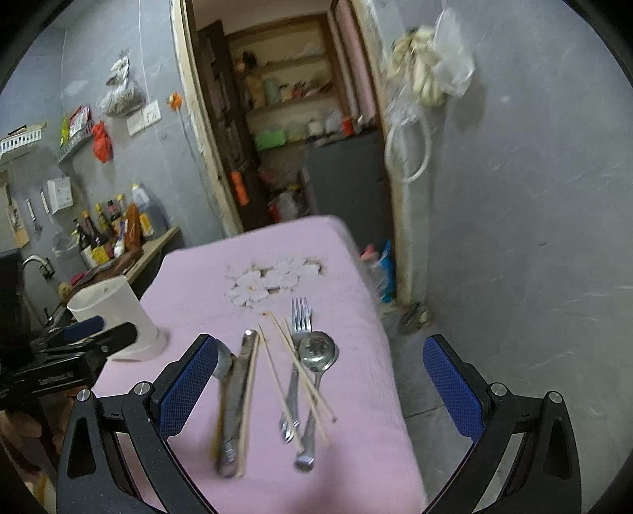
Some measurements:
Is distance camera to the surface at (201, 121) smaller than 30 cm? no
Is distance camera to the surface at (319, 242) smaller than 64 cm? yes
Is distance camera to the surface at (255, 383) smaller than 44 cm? yes
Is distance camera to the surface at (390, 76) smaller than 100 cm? yes
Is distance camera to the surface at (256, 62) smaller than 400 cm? yes
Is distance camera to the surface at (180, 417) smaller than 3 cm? no
